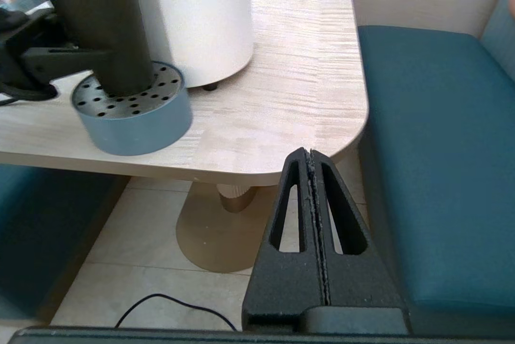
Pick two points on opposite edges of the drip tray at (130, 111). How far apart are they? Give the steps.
True size ≈ 11.3 cm
Edges: (82, 122), (189, 99)
Size in the image = √((189 − 82)² + (122 − 99)²) = 109 px
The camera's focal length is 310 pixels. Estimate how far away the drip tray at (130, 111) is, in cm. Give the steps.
Distance from the camera = focal length × true size ÷ size in the image = 310 × 11.3 ÷ 109 = 32.1 cm
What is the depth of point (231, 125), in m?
0.38
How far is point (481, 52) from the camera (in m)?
1.10
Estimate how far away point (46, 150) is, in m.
0.35
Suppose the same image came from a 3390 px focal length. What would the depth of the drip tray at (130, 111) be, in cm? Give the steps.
Distance from the camera = focal length × true size ÷ size in the image = 3390 × 11.3 ÷ 109 = 351.4 cm
